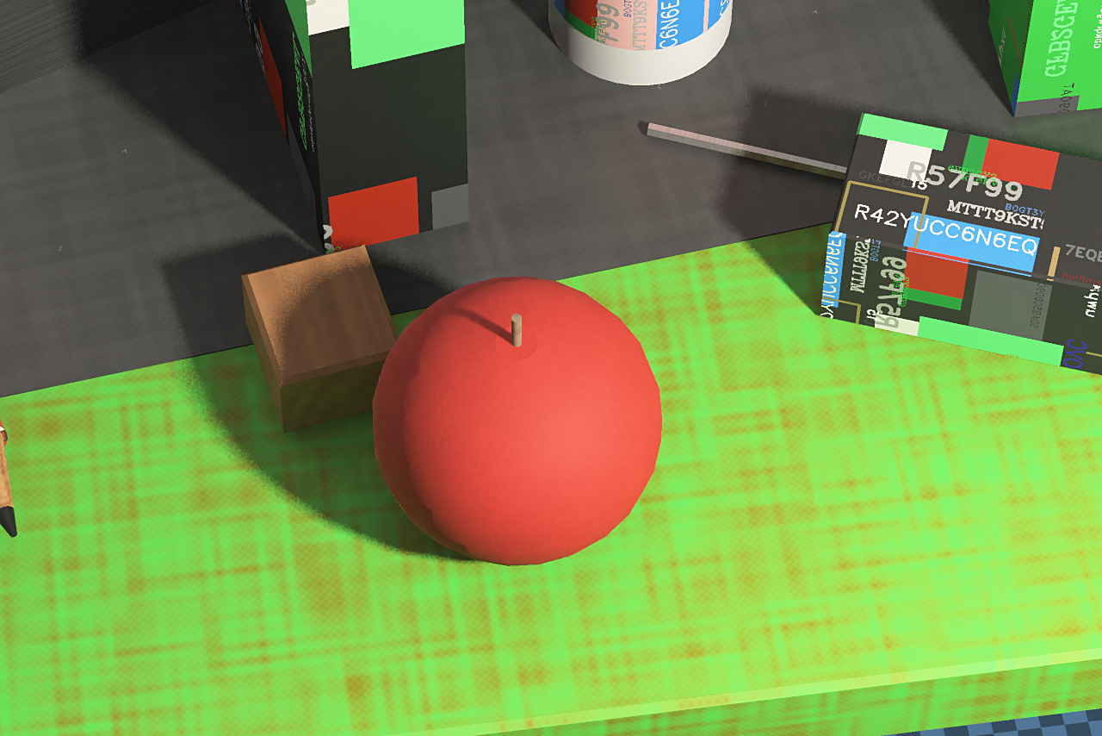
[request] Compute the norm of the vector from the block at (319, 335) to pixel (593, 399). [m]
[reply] 0.090 m
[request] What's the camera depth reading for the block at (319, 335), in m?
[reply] 0.946 m
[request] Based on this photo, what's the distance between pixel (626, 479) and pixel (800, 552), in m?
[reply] 0.061 m
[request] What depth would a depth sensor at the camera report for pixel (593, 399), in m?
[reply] 0.890 m
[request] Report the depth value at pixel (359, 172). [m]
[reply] 0.966 m
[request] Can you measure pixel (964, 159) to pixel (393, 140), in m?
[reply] 0.149 m
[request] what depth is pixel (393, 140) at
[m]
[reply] 0.959 m
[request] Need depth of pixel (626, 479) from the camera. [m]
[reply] 0.901 m
